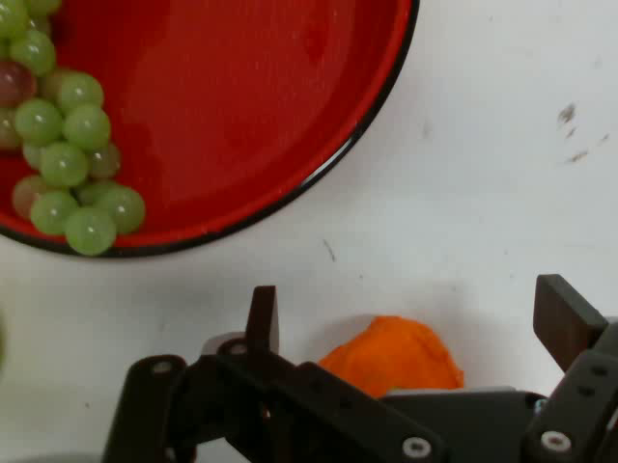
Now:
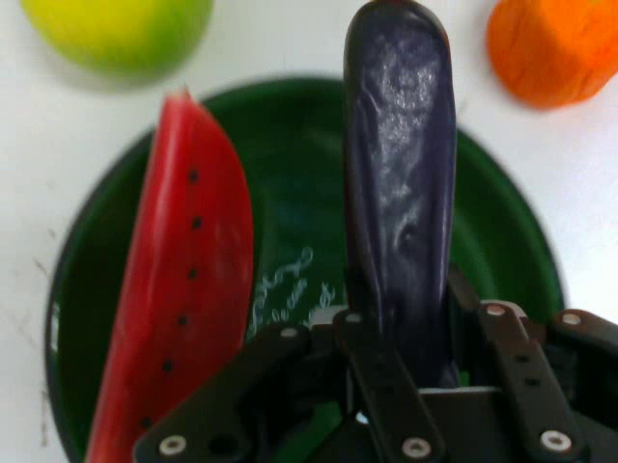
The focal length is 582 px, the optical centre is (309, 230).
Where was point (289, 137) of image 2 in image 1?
out of view
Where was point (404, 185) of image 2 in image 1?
out of view
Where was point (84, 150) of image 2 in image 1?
out of view
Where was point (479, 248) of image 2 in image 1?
out of view
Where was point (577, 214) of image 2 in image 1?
out of view
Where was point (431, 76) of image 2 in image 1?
out of view
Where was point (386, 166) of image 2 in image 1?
out of view
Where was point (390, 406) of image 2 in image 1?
on the gripper
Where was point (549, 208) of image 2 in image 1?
out of view
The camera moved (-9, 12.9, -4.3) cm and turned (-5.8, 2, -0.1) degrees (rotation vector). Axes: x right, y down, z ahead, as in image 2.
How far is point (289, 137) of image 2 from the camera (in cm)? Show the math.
In image 1: out of view, so can't triangulate
Depth by eye ≈ 26.6 cm
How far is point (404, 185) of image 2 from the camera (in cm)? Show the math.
In image 1: out of view, so can't triangulate
Depth by eye ≈ 17.3 cm
